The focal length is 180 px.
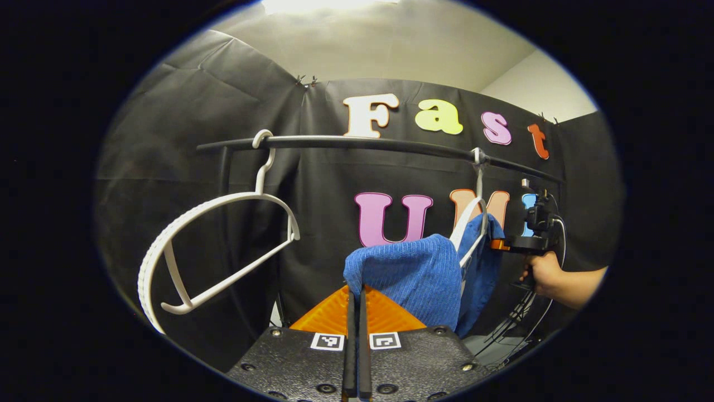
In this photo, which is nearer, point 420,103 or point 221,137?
point 221,137

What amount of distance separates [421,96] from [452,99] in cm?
18.7

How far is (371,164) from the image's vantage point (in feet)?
2.481

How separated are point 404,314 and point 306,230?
71.1cm

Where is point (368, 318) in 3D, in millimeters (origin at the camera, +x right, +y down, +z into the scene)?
(7, 78, 86)

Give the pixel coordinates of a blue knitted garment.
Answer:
(415, 276)

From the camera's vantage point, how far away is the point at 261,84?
554 millimetres

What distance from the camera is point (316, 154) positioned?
0.792 meters

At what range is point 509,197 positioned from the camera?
612mm

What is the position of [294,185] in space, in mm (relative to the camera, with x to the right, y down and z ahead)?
(-287, -94, 788)

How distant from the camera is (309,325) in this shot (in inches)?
2.92

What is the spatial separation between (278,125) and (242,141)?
65.8cm

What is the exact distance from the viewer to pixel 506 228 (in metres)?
0.604

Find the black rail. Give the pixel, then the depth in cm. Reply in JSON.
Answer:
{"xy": [362, 144], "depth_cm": 21.3}

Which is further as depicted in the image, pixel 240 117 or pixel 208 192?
pixel 240 117

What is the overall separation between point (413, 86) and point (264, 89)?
801mm

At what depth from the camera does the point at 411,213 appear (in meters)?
0.710

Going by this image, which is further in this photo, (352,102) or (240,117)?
(352,102)

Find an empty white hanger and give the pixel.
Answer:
(217, 246)

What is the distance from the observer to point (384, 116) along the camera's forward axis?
0.782 meters
